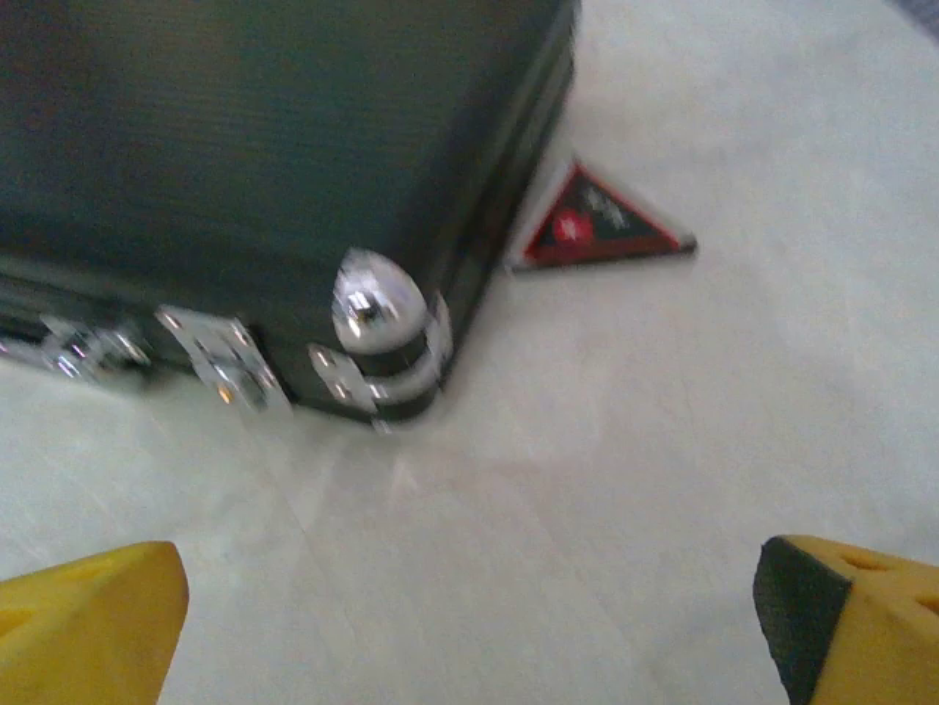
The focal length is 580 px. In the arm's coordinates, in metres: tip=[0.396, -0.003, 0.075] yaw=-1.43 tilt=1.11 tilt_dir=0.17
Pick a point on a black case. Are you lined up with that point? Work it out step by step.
Black case: at (264, 160)
Spot straight below the gripper: (488, 649)
Gap right in the image ≈ -0.052 m
Gap up in the image ≈ 0.103 m
Image right, in the arm's axes = (cos(yaw), sin(yaw)) = (cos(-1.43), sin(-1.43)) = (0.140, -0.990)
Image up, in the arm's axes = (-sin(yaw), cos(yaw)) = (0.990, 0.140)
Move = gap right × image right + gap up × image up = -0.052 × (0.140, -0.990) + 0.103 × (0.990, 0.140) = (0.095, 0.066) m
New position = tip + move = (0.396, -0.003) + (0.095, 0.066) = (0.491, 0.063) m
Length of the move = √(0.095² + 0.066²) = 0.116 m
Lined up (within 0.02 m)? 0.116 ≥ 0.02, so no
